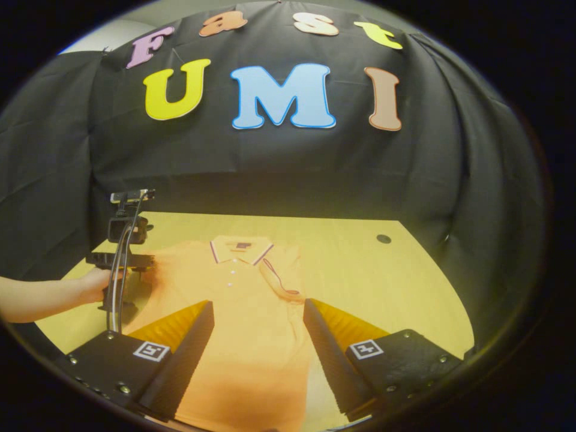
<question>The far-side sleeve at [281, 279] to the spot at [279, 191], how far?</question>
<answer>It comes to 37.7 centimeters.</answer>
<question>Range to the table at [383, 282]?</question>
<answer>39.0 centimeters, roughly.</answer>
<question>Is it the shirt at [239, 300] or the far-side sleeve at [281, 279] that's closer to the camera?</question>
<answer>The nearer one is the shirt.</answer>
